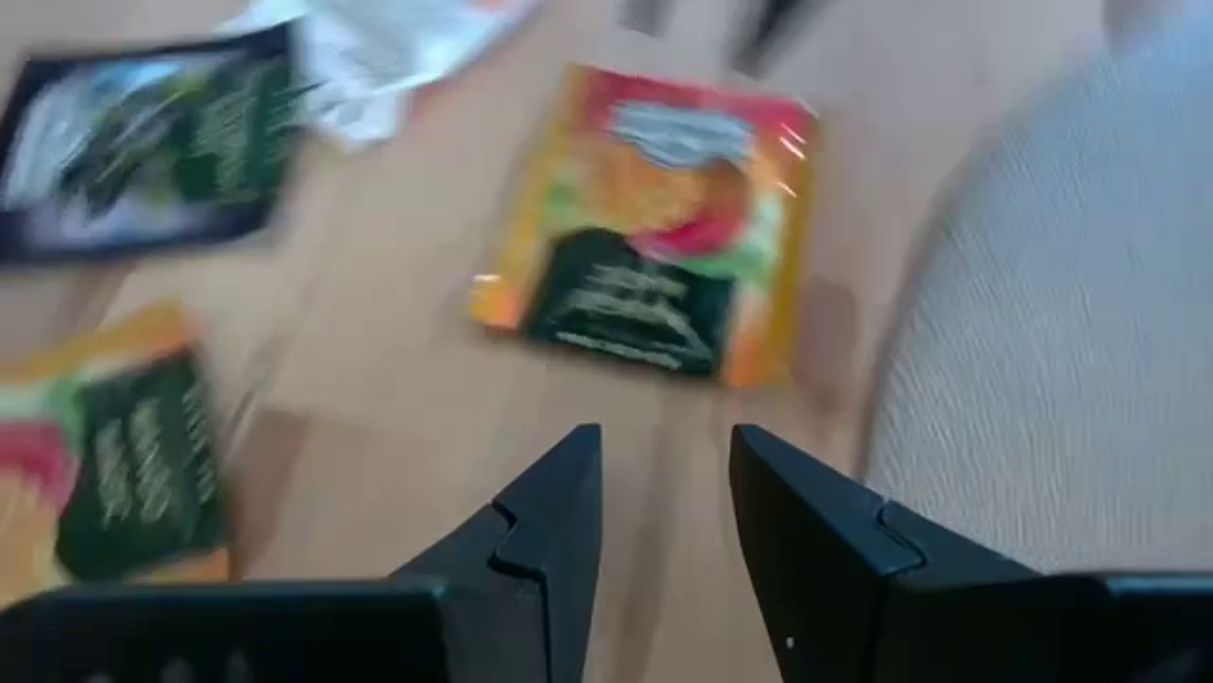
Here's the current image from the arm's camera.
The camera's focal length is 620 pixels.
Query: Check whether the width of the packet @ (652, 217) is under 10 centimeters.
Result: Yes.
